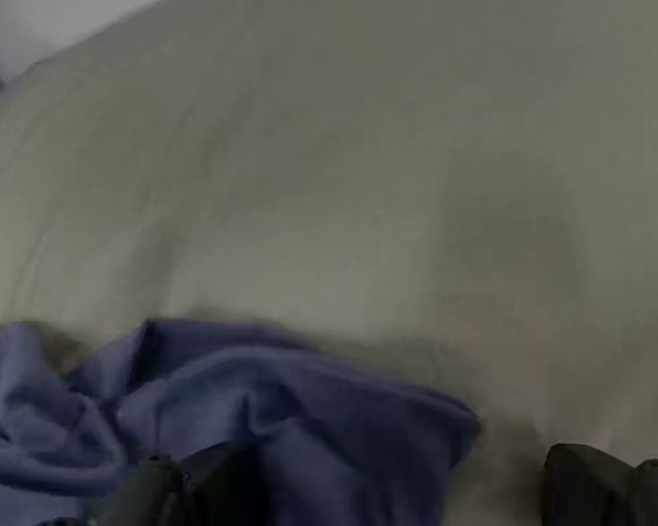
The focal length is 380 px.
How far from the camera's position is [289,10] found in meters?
0.319

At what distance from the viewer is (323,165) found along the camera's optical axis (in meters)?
0.170

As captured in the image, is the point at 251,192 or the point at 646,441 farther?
the point at 251,192

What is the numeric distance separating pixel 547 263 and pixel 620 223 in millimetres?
36

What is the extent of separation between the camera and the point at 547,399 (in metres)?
0.092

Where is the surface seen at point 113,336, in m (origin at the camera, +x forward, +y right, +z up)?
(0.158, -0.100, -0.032)

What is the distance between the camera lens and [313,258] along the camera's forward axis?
143 millimetres

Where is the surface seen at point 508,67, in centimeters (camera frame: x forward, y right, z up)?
(17.6, 9.3, 11.0)

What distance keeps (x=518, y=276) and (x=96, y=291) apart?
195 mm

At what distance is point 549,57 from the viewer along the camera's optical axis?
17.2 cm

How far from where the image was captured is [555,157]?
0.134 meters

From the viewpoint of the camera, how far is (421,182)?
147 mm

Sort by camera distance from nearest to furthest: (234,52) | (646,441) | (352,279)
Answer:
1. (646,441)
2. (352,279)
3. (234,52)

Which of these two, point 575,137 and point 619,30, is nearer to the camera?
point 575,137

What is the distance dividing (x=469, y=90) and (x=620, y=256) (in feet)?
0.376

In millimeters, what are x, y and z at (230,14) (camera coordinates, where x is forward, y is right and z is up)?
(376, -126, 282)

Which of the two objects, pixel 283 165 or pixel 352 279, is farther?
pixel 283 165

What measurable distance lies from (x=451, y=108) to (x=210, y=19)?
1.241 feet

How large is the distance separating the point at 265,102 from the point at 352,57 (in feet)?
0.204

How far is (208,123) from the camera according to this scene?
0.228 m

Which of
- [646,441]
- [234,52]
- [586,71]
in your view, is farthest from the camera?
[234,52]

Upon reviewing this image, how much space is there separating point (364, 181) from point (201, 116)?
144mm

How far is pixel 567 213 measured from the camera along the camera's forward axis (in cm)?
12.0
